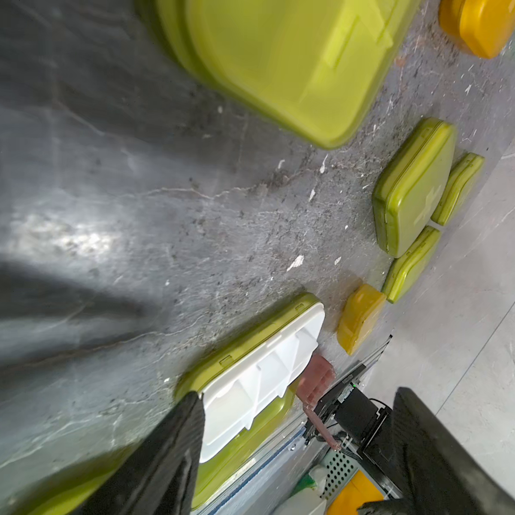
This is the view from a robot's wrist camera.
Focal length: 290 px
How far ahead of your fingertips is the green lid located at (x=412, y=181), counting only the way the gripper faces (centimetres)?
roughly 10.8 centimetres

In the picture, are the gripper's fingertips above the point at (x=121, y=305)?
no

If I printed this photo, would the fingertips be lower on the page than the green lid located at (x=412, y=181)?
yes

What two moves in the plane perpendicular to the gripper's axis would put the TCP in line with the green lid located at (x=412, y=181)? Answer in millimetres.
right by 68 millimetres and up by 43 millimetres

